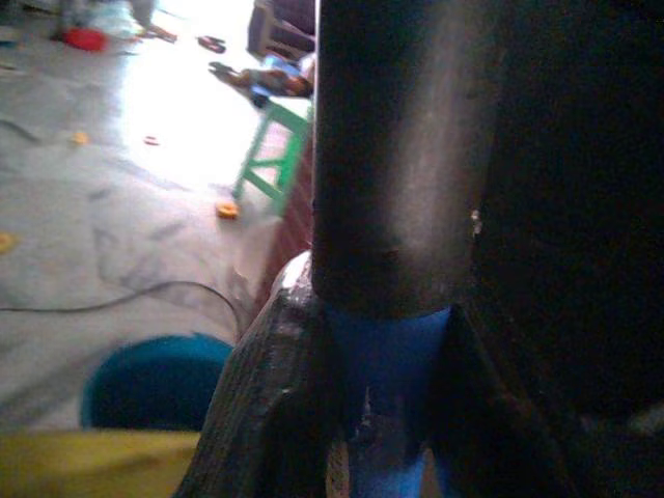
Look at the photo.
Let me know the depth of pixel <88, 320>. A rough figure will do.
About 100cm from the camera.
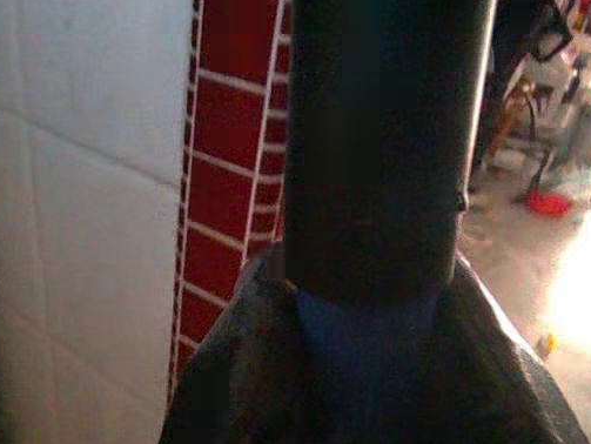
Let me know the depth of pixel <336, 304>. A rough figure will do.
About 6cm from the camera.
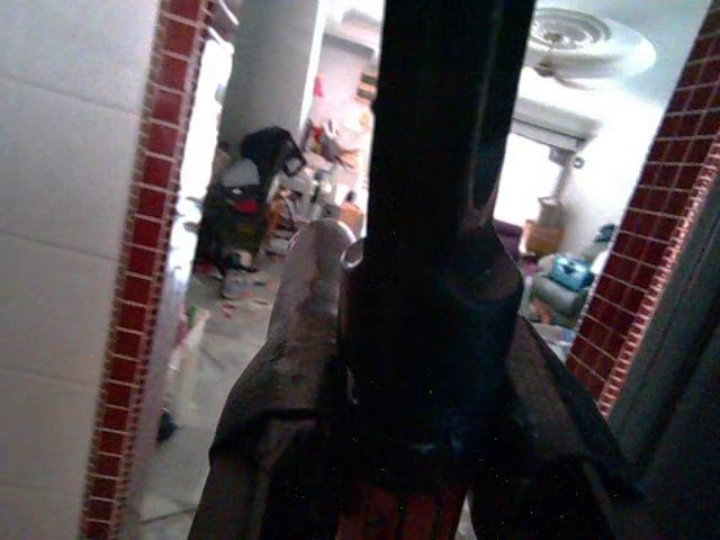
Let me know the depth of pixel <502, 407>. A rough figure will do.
About 6cm from the camera.
